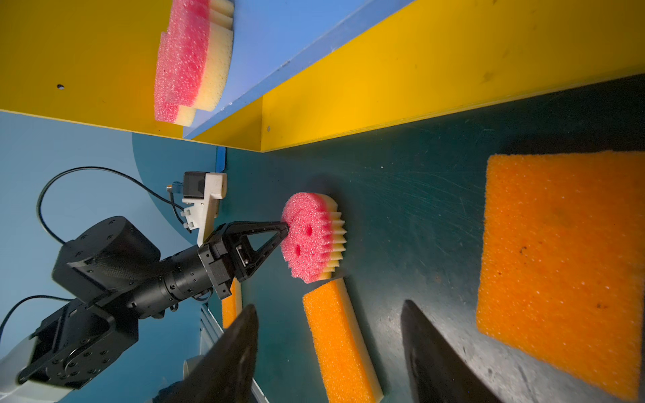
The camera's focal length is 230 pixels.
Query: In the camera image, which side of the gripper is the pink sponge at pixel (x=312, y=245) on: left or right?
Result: left
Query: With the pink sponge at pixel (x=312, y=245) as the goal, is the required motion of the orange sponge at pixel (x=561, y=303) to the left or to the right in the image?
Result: left
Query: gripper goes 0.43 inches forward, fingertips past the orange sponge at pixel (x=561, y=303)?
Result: no
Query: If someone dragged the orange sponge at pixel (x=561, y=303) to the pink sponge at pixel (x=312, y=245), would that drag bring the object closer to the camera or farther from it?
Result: farther
